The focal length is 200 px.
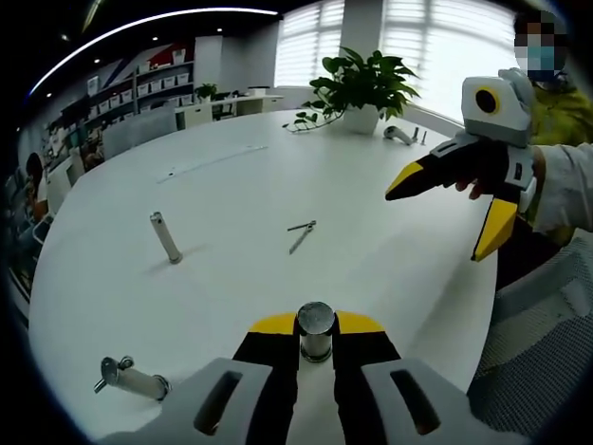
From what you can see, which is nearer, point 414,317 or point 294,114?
point 414,317

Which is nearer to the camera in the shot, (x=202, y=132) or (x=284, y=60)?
(x=202, y=132)

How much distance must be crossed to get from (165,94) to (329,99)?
15.449ft

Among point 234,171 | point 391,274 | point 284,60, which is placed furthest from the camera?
point 284,60

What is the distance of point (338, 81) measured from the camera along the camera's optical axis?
2.070 feet

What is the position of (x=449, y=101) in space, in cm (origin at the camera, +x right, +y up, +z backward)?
(155.6, 128.6, -134.5)

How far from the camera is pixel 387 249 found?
226 millimetres

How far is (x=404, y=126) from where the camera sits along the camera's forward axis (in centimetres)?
111.1

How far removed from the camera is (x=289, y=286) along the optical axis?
0.608 ft

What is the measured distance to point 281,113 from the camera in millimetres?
1056

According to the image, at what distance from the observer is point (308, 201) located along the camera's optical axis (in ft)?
0.990

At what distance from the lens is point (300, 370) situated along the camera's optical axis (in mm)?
122

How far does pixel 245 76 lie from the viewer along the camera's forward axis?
391.3 cm

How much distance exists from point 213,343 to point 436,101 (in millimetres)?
2476

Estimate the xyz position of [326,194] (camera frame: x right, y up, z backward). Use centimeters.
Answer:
(4.9, 4.6, -32.1)

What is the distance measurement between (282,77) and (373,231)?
4.070 metres

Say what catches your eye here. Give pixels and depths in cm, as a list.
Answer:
- metal pin (317, 324): 9.6 cm

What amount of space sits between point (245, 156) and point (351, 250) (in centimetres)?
35.9
